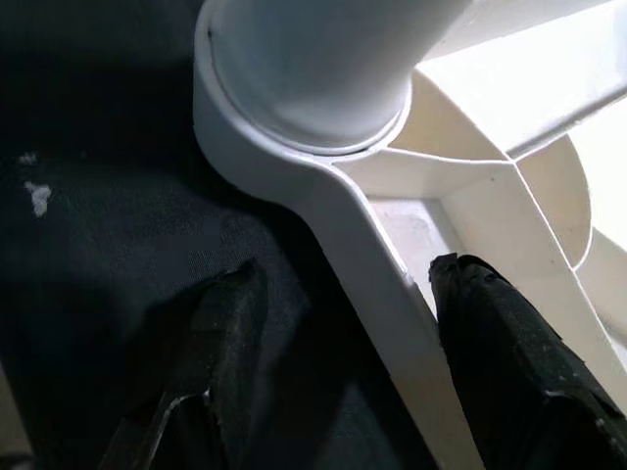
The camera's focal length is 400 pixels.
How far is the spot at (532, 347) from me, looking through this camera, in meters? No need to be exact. 0.06
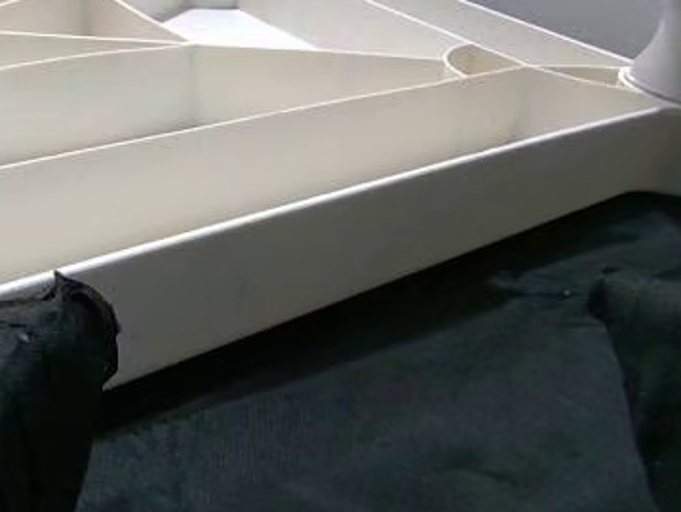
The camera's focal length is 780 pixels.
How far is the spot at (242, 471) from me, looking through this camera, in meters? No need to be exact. 0.17
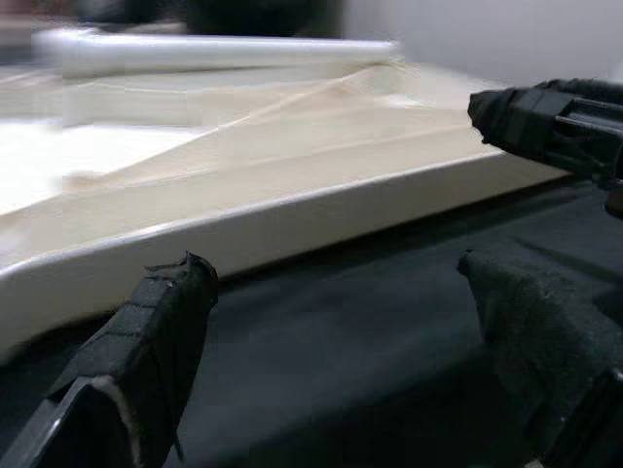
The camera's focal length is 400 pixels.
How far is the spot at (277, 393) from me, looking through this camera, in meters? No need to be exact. 0.15
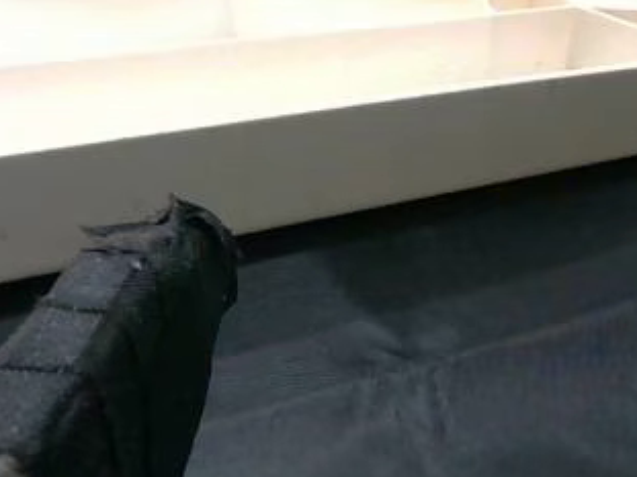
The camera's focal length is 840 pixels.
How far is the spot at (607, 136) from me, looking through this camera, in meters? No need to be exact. 0.27
